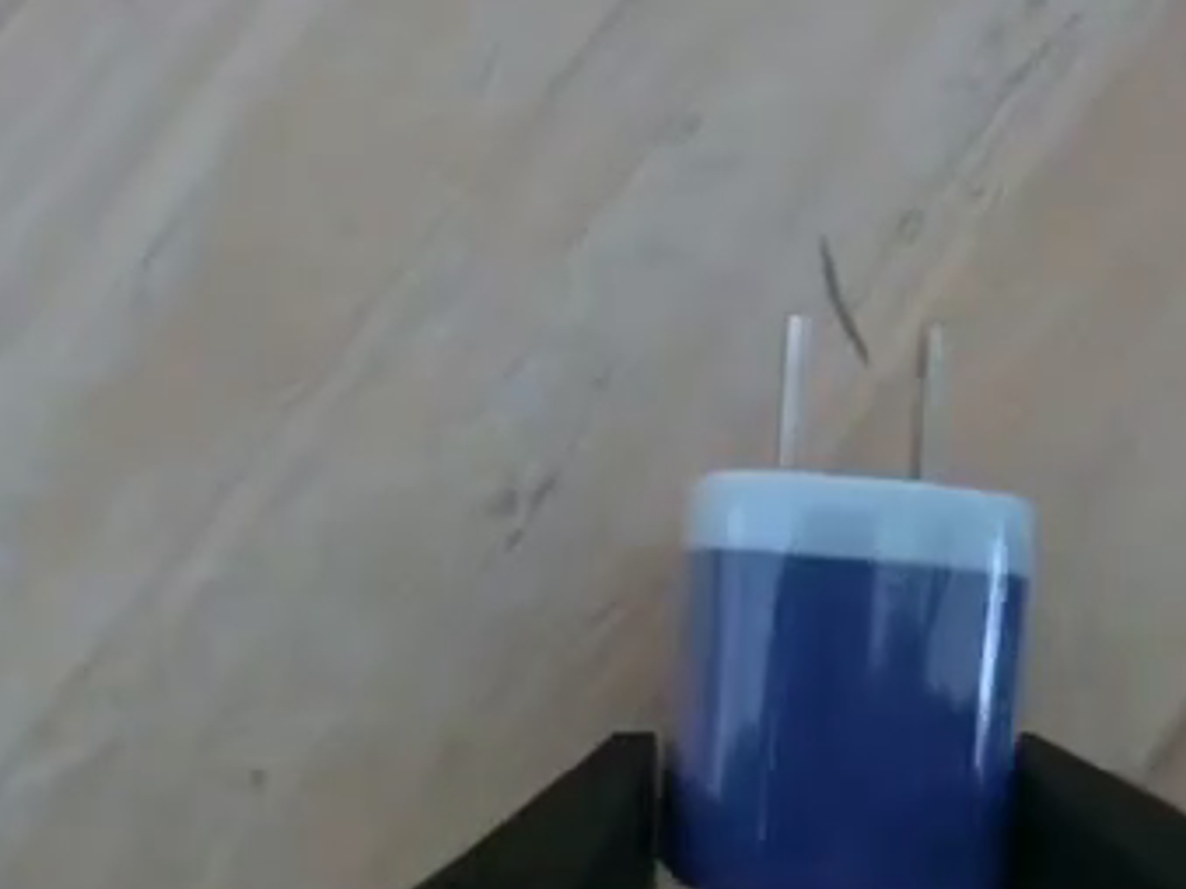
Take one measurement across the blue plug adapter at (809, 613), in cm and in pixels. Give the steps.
Actual size ≈ 2.8 cm
Opposite edges: (684, 605), (1019, 628)
Size in pixels = √((1019 − 684)² + (628 − 605)²) = 336 px
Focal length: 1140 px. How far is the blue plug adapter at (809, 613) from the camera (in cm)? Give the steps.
Depth = focal length × actual size ÷ size in pixels = 1140 × 2.8 ÷ 336 = 9.5 cm
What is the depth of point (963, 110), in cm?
11.8
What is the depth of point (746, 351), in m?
0.114
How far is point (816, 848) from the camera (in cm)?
9.0
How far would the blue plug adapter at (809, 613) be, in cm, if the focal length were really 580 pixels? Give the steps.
Depth = focal length × actual size ÷ size in pixels = 580 × 2.8 ÷ 336 = 4.8 cm
